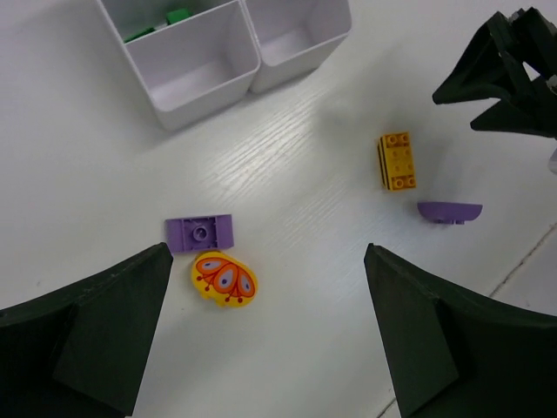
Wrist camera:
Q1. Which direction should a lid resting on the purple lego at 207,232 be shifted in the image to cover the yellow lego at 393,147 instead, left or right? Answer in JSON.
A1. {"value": "right"}

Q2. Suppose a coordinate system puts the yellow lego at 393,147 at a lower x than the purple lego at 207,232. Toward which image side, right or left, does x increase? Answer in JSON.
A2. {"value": "left"}

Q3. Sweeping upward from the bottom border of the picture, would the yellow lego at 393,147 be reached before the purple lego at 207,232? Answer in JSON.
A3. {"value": "no"}

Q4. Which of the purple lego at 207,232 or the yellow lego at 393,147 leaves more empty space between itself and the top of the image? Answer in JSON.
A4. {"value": "the purple lego"}

